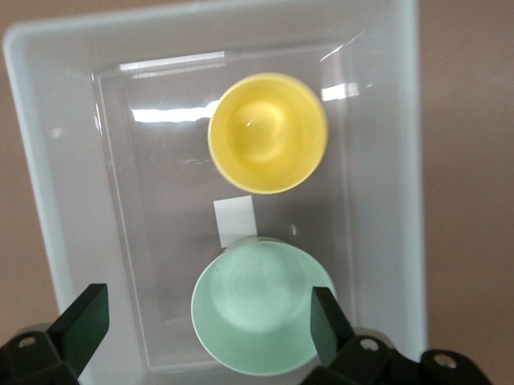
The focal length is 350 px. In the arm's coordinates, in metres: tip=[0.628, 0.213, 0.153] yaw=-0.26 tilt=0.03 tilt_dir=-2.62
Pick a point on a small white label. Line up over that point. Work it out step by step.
Small white label: at (234, 222)
Where the gripper would land: (225, 224)
Gap right in the picture ≈ 0.010 m
Gap up in the picture ≈ 0.003 m
Picture right, in the arm's axes = (cos(yaw), sin(yaw)) = (cos(-0.26), sin(-0.26)) = (0.966, -0.257)
Picture up, in the arm's axes = (-sin(yaw), cos(yaw)) = (0.257, 0.966)
Move = gap right · picture right + gap up · picture up = 0.010 · (0.966, -0.257) + 0.003 · (0.257, 0.966) = (0.010, 0.000) m
New position = tip + move = (0.628, 0.213) + (0.010, 0.000) = (0.638, 0.213) m
Length of the move = √(0.010² + 0.000²) = 0.010 m
Already lined up (within 0.02 m)? 0.010 < 0.02, so yes
